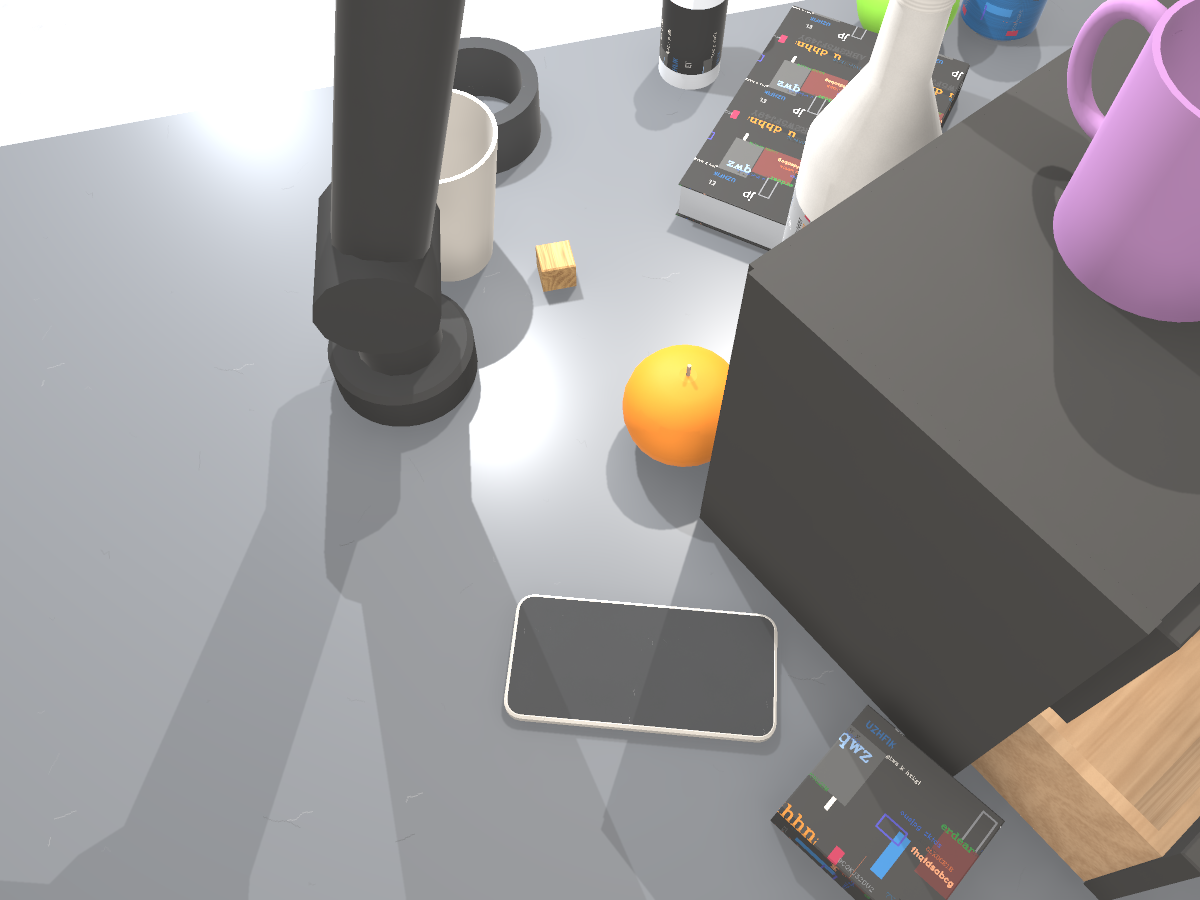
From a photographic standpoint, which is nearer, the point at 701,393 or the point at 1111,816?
the point at 1111,816

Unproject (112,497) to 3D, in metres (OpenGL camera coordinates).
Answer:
(-0.315, -0.031, -0.679)

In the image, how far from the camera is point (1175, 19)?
40.4cm

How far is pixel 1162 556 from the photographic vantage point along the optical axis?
0.39 metres

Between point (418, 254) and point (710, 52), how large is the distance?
36.7cm

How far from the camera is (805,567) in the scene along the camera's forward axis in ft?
1.92

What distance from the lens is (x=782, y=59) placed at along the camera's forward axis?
0.83 metres

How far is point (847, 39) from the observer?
84.3 centimetres

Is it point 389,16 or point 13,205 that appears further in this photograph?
point 13,205

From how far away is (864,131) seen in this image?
0.54 metres

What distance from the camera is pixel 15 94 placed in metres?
2.18

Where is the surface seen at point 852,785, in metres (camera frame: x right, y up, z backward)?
(0.136, -0.180, -0.565)

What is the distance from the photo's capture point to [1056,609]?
41.4cm

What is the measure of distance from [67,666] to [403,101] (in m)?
0.39

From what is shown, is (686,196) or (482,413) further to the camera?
(686,196)

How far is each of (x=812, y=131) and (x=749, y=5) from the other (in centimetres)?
193.9

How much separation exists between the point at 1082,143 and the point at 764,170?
0.998 feet
